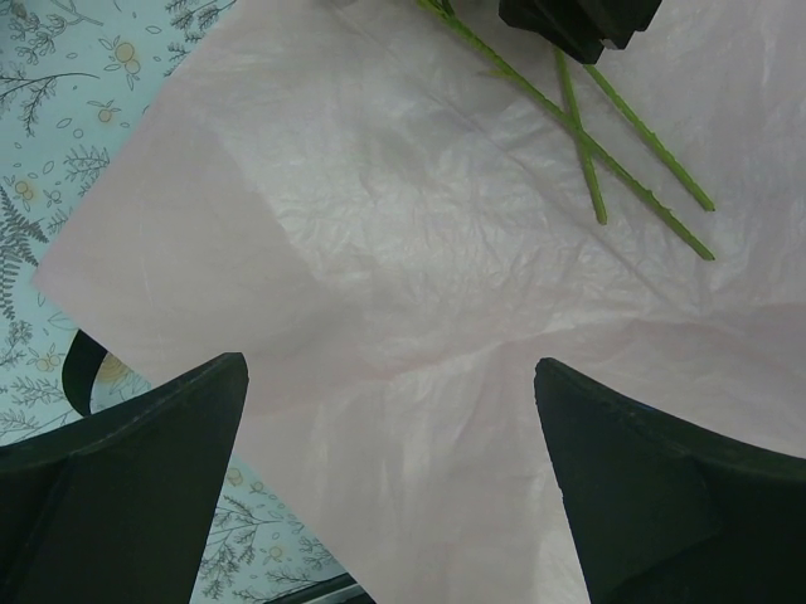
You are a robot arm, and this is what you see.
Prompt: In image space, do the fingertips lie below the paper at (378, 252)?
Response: yes

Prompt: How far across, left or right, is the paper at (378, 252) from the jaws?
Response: left: 0.4 inches

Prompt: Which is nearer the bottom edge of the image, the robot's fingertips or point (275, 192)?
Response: the robot's fingertips

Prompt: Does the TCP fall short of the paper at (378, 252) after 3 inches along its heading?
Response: yes

